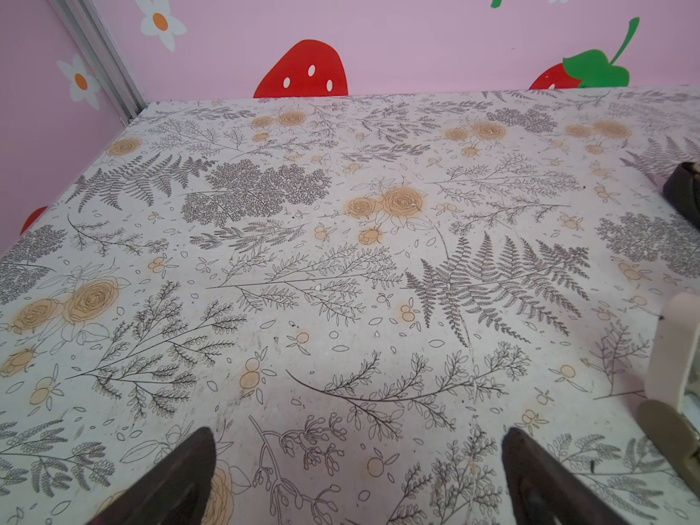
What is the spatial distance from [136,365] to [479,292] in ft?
0.831

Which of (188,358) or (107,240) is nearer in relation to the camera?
(188,358)

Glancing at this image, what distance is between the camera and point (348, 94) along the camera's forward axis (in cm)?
49.1

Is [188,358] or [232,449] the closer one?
[232,449]

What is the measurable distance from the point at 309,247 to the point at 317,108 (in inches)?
10.14

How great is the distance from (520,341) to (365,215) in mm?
164

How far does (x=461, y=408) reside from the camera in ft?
0.568

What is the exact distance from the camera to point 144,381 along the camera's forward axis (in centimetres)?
19.9

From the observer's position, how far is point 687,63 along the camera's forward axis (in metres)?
0.432

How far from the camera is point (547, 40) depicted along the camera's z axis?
42.4 cm

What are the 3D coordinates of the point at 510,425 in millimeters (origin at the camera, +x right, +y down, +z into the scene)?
(94, 90, 165)

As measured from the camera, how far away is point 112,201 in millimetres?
326

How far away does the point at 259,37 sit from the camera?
445mm

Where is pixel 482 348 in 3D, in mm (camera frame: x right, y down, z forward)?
(91, 55, 196)

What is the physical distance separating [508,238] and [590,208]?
94mm

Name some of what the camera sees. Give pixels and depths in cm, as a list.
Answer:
- small staplers (689,386): 14.1 cm

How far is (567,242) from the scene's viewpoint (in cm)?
24.8

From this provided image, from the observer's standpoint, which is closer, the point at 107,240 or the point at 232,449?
the point at 232,449
